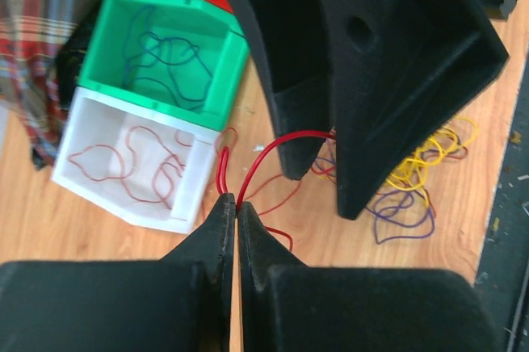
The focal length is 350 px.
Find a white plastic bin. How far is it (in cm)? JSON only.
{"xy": [140, 176], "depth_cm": 46.1}
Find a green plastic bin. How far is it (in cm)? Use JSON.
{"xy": [165, 63], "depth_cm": 45.6}
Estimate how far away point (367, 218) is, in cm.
34.1
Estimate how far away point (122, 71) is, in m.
0.46
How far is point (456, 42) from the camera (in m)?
0.11
